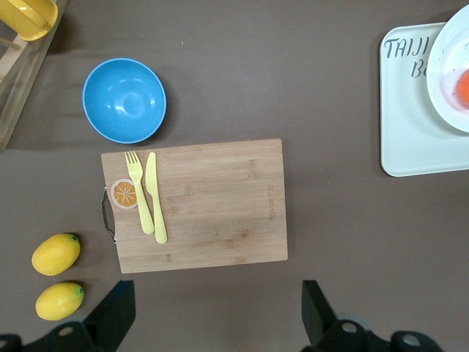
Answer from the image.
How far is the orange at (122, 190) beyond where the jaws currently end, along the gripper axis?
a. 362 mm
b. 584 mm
a

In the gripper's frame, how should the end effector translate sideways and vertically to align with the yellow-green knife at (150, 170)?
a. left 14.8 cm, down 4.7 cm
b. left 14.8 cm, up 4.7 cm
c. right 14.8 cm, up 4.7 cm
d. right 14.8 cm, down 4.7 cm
b

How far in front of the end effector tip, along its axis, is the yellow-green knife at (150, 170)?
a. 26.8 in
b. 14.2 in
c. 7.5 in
b

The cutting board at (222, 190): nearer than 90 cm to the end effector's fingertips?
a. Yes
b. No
a

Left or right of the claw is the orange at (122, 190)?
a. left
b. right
a

